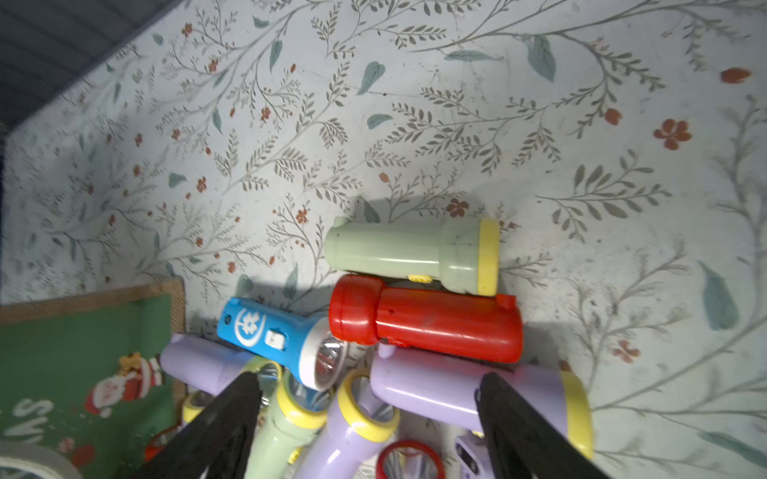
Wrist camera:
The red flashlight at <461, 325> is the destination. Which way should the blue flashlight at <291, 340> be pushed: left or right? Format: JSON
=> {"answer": "right"}
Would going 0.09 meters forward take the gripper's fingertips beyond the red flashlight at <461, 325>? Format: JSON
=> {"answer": true}
